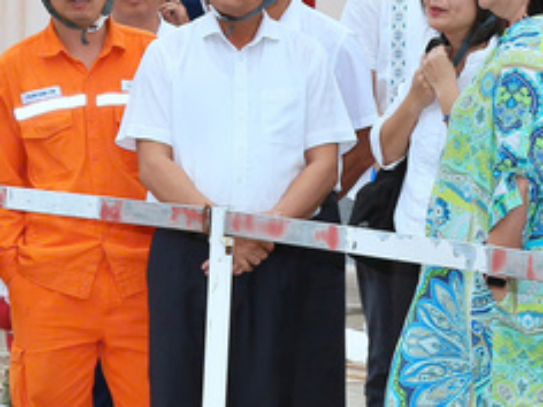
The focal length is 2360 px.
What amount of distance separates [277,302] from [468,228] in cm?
73

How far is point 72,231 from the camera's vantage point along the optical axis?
261 inches

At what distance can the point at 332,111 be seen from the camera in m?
6.44

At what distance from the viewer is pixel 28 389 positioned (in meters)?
6.72

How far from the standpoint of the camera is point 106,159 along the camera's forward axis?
6.78 m

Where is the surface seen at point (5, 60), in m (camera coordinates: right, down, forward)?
(-0.76, -0.41, 6.81)

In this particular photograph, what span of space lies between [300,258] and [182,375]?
444 mm

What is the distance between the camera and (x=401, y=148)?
6629 millimetres

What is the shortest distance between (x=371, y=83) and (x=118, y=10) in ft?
3.64

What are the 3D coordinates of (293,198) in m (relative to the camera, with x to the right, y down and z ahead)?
(0.06, -0.01, 6.29)

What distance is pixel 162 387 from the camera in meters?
6.31

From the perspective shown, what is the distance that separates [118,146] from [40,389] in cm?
72

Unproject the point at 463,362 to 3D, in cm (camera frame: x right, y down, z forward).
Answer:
(48, 39, 585)

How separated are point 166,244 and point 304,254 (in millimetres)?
371

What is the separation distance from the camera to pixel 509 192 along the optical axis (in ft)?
18.1

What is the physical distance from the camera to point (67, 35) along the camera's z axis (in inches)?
268

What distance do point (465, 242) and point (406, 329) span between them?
0.58 metres

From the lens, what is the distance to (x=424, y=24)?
726cm
